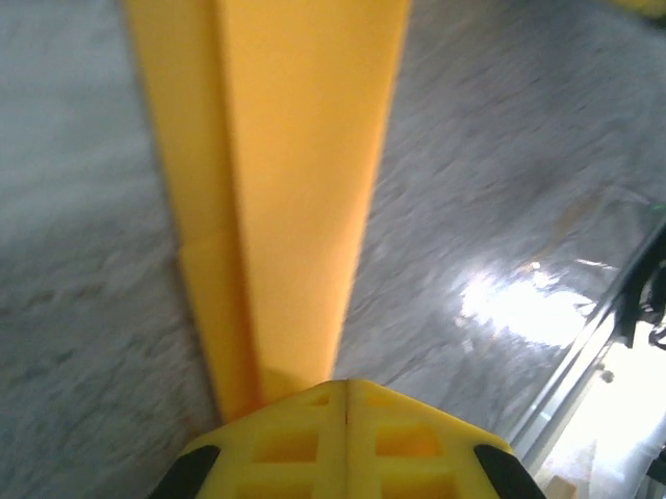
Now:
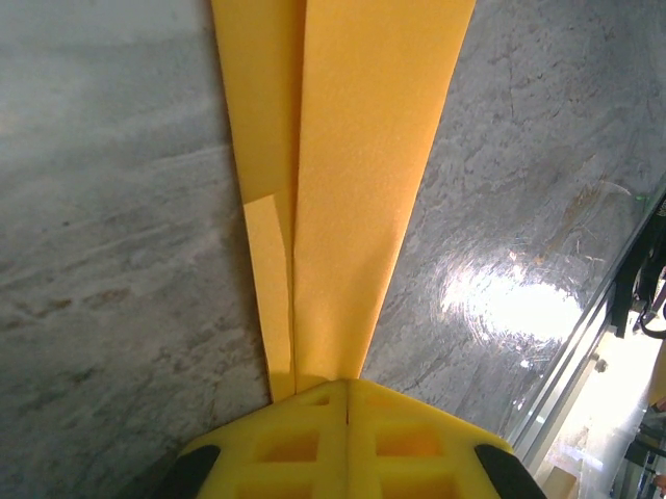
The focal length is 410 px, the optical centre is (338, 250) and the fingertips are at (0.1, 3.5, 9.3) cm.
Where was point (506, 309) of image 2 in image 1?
[490, 313]
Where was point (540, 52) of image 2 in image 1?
[517, 70]
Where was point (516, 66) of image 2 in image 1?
[490, 84]
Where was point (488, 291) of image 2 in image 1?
[469, 296]
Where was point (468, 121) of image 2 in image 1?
[437, 137]
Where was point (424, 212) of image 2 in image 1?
[390, 223]
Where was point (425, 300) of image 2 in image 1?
[396, 304]
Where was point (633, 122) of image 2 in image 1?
[634, 132]
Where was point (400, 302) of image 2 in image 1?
[368, 305]
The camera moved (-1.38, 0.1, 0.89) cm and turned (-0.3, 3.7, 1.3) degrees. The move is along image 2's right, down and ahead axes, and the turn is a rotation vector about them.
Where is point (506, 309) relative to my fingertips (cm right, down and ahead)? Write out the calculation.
In image 1: (490, 313)
Lens distortion: small
Corrected for the turn = (490, 313) rotated by (0.3, -3.7, -1.3) degrees = (462, 306)
Disparity in x = 462 − 506 = -44 px
Pixels from centre = 462 − 338 = 124 px
Depth = (focal length × move right − pixels from centre × move ahead) / disparity = (410 × (-1.38) − 124 × 0.89) / (-44) = (-565.8 − 110.36) / (-44) = -676.16 / (-44) = 15.4 cm
Right of the camera = (x − centre x) × depth / focal length = (506 − 338) × 15.4 / 410 = 6.3 cm
Down from the camera = (y − centre y) × depth / focal length = (309 − 250) × 15.4 / 410 = 2.2 cm
From the fingertips = (right, down, depth) − fingertips = (6.3, 2.2, 15.4) − (0.1, 3.5, 9.3) = (6.2, -1.3, 6.1) cm
If I closed now, would that point be between the fingertips? no
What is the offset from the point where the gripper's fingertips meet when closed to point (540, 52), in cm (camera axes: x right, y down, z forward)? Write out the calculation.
In image 1: (517, 70)
Lens distortion: small
Corrected for the turn = (517, 70) rotated by (0.3, -3.7, -1.3) degrees = (483, 68)
Disparity in x = 483 − 540 = -57 px
Pixels from centre = 483 − 338 = 145 px
Depth = (focal length × move right − pixels from centre × move ahead) / disparity = (410 × (-1.38) − 145 × 0.89) / (-57) = (-565.8 − 129.05) / (-57) = -694.85 / (-57) = 12.2 cm
Right of the camera = (x − centre x) × depth / focal length = (540 − 338) × 12.2 / 410 = 6.0 cm
Down from the camera = (y − centre y) × depth / focal length = (52 − 250) × 12.2 / 410 = -5.9 cm
From the fingertips = (right, down, depth) − fingertips = (6.0, -5.9, 12.2) − (0.1, 3.5, 9.3) = (5.9, -9.4, 2.9) cm
If I closed now, would that point be between the fingertips? no
